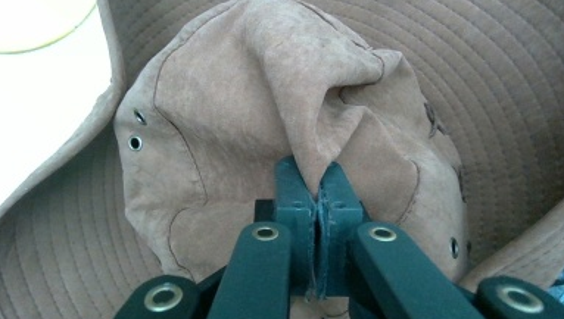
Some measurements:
1. Report the depth value at the point at (x=13, y=53).
27.7 cm
2. Measure the point at (x=302, y=238) to the point at (x=46, y=127), straight line.
28.3 cm
3. What distance is the point at (x=311, y=159) from the camera at?
9.3 cm
4. What depth would a depth sensor at the camera report for the point at (x=304, y=227)?
8.1 cm
5. I need to know which is nearer the camera, the point at (x=65, y=119) or the point at (x=302, y=238).
the point at (x=302, y=238)
6. Depth reading at the point at (x=27, y=127)?
26.7 cm
7. Tell me the distance from the viewpoint to the point at (x=46, y=127).
26.9 cm
8. Tell me how far it is between the point at (x=311, y=159) and the point at (x=304, y=227).
2.1 cm
